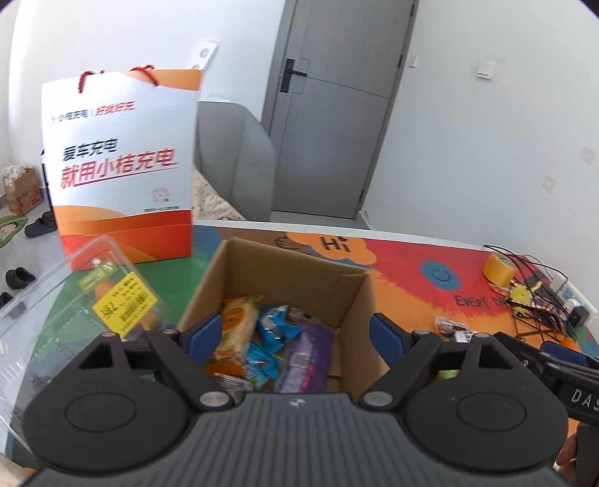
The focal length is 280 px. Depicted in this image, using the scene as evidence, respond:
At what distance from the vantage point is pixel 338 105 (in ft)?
5.552

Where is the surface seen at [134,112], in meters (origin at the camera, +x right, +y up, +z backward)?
(-0.184, 0.157, -0.249)

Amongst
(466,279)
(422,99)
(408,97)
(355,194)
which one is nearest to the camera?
(466,279)

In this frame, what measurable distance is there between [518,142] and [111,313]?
126.8cm

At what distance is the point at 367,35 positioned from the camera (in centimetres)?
139.8

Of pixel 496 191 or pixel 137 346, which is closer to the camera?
pixel 137 346

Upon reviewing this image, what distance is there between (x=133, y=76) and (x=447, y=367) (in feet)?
1.191

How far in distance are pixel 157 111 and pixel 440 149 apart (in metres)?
1.408

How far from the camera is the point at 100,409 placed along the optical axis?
0.046 m

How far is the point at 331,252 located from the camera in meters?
0.487

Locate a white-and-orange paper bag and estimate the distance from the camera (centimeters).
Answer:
(120, 161), 27.3 centimeters

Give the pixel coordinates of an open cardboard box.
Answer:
(292, 262)

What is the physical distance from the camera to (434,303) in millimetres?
422

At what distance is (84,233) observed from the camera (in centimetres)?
29.7

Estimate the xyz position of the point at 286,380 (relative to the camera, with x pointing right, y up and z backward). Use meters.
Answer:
(-0.008, -0.113, -0.226)

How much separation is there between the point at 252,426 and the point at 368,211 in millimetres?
2130

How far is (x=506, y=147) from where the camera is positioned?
2.724ft

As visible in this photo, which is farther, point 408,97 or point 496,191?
point 408,97

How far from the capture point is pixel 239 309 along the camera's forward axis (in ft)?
0.932

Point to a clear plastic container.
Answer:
(74, 311)
